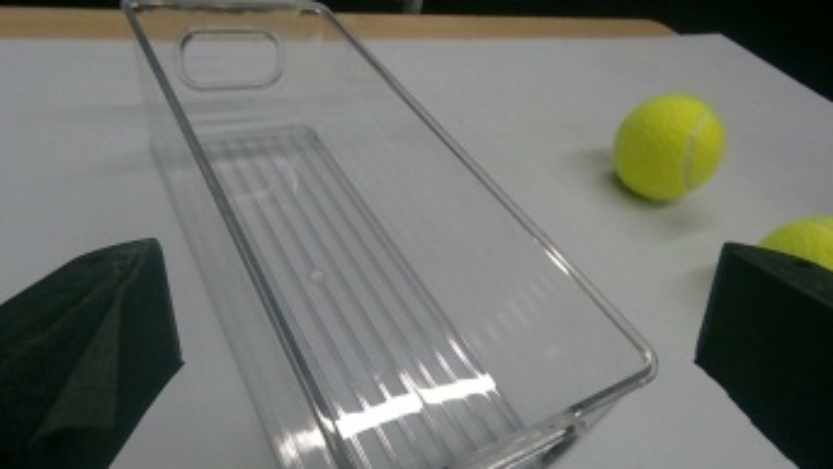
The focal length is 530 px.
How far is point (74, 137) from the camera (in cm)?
28.0
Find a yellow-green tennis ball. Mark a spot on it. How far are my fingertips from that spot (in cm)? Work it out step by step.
Where the fingertips would meet: pixel (436, 269), depth: about 10.8 cm
Yellow-green tennis ball: pixel (669, 147), depth: about 32.1 cm
Forward = object depth - fingertip depth = 32.1 - 10.8 = 21.3 cm
Right of the fingertips: about 15.2 cm
Down from the fingertips: about -8.4 cm
Distance = sqrt(forward^2 + right^2 + down^2) = sqrt(21.3^2 + 15.2^2 + (-8.4)^2) = 27.5 cm
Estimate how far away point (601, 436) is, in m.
0.221
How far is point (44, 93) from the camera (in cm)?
30.0
